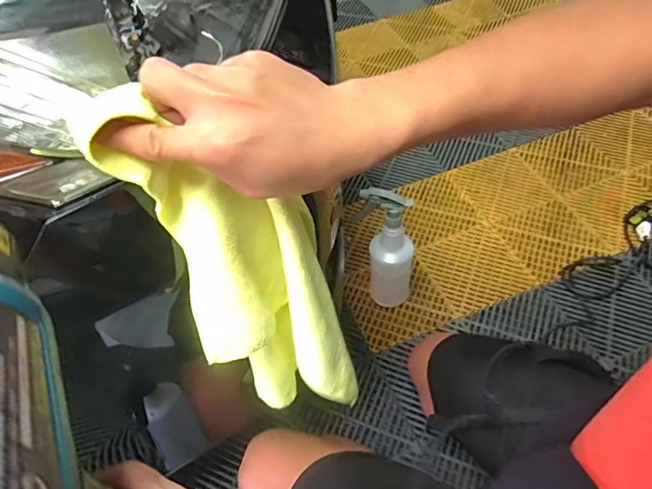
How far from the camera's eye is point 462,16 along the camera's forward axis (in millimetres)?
1741

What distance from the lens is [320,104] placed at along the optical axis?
0.32 m

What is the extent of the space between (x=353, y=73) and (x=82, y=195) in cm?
136.1

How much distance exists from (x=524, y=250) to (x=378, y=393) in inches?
19.01

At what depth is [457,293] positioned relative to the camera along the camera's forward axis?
1052mm

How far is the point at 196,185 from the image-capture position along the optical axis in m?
0.35

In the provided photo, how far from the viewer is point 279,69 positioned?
1.015 ft

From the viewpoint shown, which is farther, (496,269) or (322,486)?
(496,269)

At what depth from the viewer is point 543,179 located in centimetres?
124.5

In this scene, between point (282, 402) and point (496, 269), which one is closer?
point (282, 402)

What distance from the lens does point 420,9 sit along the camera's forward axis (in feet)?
5.89

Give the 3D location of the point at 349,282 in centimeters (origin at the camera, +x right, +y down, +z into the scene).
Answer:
(5.1, 8.7, 108.3)

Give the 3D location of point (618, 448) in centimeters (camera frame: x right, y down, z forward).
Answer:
(8.1, 5.6, 13.4)

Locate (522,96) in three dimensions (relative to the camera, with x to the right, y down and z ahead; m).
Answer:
(0.128, -0.096, 0.324)

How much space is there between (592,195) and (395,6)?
1.07 m

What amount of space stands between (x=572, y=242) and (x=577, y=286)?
0.13 metres

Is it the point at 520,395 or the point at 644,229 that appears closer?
the point at 520,395

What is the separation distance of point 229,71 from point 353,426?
28.86 inches

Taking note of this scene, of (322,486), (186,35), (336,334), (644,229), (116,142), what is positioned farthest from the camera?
(644,229)

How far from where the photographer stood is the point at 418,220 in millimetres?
1193

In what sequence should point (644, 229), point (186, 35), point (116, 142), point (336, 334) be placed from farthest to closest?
point (644, 229) > point (186, 35) > point (336, 334) > point (116, 142)

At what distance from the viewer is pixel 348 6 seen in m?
1.88

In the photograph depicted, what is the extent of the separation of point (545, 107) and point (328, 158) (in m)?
0.15
